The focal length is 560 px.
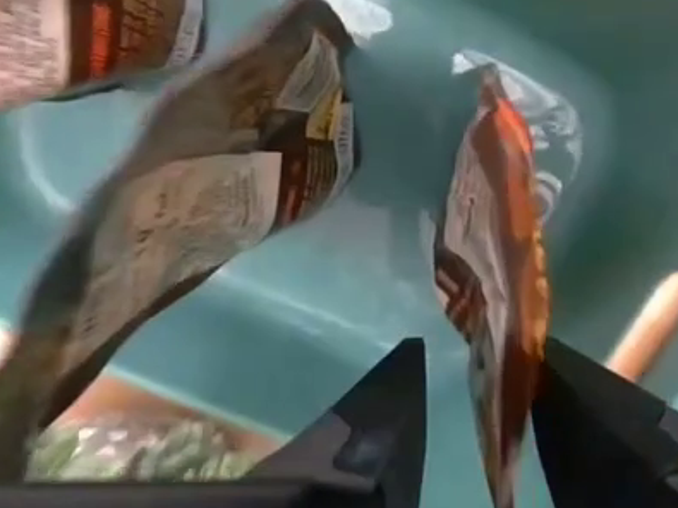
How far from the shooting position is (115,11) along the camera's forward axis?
145 millimetres

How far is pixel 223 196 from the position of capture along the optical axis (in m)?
0.112

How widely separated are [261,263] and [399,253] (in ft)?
0.155

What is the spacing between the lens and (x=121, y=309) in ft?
0.336

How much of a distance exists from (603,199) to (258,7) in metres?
0.120

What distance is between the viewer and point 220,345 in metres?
0.181

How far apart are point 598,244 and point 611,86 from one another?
0.047 m

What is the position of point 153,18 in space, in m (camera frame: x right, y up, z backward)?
(-0.048, 0.063, -0.157)

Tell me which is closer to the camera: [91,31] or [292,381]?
[91,31]

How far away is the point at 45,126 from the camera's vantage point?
192 millimetres

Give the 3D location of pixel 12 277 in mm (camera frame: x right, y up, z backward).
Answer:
(-93, -7, -175)

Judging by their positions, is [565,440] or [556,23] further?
[556,23]

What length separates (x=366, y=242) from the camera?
0.618ft

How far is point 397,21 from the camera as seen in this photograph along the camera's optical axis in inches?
6.57

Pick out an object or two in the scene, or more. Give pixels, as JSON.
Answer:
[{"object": "orange-brown foil sachet", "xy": [493, 332]}]

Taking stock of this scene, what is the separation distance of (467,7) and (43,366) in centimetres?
14.1

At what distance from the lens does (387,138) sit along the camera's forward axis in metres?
0.177
